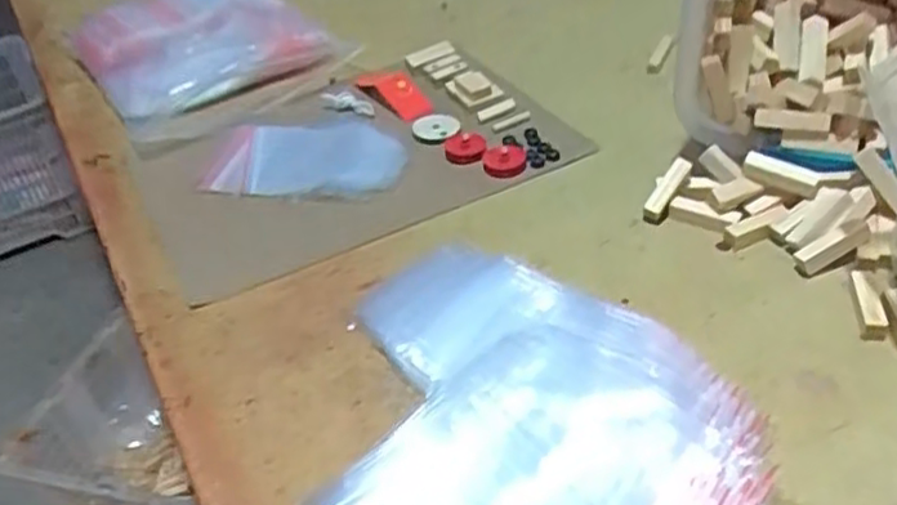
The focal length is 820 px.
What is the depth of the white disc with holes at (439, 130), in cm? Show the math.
Edges: (411, 127), (461, 127)
Physical size ~ 3.7 cm
Size in pixels = 461 - 411 = 50 px
Depth = focal length * physical size / size in pixels = 820 * 3.7 / 50 = 60.7 cm
